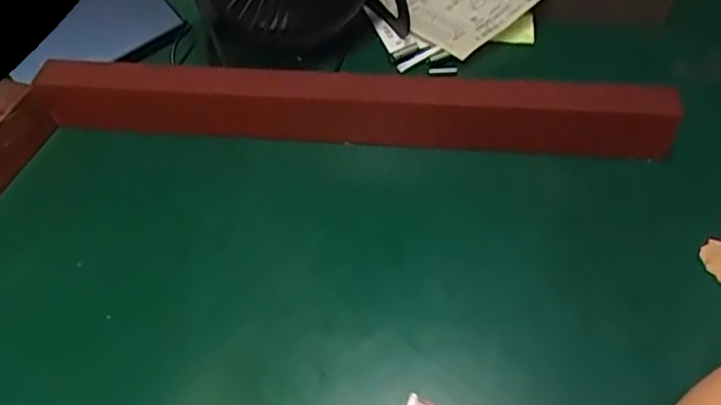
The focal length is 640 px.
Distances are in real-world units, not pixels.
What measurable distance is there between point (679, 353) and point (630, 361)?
0.034 metres

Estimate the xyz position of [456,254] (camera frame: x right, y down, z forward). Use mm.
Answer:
(67, 36, 447)

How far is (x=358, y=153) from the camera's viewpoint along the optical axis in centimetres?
42.6

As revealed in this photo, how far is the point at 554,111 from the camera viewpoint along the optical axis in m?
0.375

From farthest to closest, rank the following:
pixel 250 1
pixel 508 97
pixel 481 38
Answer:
pixel 481 38
pixel 250 1
pixel 508 97

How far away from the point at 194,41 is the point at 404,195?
0.199 metres

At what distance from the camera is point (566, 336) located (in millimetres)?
456

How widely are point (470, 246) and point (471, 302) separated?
0.182 feet

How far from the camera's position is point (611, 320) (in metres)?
0.427

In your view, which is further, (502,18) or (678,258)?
(502,18)

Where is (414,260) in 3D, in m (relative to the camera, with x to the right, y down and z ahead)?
(0.039, 0.042, 0.466)

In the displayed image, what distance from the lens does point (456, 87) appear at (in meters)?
0.392

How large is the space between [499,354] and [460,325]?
39 mm

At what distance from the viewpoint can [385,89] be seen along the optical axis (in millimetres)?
392

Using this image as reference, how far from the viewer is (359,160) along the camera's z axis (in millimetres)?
431

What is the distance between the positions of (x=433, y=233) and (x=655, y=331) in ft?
0.518

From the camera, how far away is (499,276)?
44.4 cm

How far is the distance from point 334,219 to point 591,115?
193 mm

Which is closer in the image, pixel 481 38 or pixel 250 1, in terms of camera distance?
pixel 250 1

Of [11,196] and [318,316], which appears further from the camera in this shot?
[318,316]

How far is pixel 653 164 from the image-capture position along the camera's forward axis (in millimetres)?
396

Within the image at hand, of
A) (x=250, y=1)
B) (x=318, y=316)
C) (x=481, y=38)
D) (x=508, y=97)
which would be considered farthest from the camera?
(x=318, y=316)

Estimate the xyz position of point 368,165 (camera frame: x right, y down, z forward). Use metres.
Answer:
(0.005, -0.025, 0.430)
